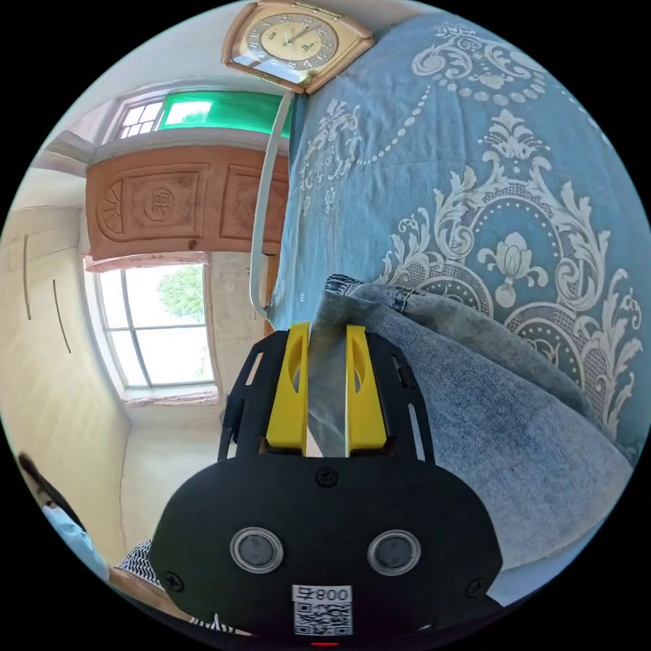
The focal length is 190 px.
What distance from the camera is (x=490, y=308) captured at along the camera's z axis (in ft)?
0.446

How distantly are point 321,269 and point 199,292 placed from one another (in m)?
2.987

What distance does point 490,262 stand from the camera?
0.130 meters

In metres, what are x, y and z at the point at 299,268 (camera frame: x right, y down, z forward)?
(-0.069, -0.168, 0.509)

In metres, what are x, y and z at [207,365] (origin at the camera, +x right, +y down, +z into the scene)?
(-2.292, 0.693, 3.308)

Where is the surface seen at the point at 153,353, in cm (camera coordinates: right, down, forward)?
(-318.1, 44.2, 268.1)

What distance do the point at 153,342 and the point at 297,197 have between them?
369.7cm

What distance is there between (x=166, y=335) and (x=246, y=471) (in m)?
3.812

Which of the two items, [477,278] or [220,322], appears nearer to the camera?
[477,278]

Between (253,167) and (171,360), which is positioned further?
(171,360)

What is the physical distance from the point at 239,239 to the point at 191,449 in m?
3.951

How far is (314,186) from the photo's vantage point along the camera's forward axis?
411 mm

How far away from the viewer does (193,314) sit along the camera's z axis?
273.5cm

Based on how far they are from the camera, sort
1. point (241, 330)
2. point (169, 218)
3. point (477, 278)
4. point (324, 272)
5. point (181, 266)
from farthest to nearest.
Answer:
point (241, 330)
point (181, 266)
point (169, 218)
point (324, 272)
point (477, 278)

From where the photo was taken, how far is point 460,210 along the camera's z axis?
5.73 inches

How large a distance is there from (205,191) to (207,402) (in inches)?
144.28

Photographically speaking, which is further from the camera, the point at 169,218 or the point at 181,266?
the point at 181,266

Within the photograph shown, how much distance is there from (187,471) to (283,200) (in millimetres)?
4538

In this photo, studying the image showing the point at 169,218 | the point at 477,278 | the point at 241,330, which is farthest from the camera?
the point at 241,330

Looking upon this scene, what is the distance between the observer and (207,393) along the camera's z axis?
3.384 meters

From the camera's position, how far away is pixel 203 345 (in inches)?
121.13

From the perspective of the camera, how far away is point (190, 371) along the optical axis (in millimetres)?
3199

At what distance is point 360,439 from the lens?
6.1 centimetres
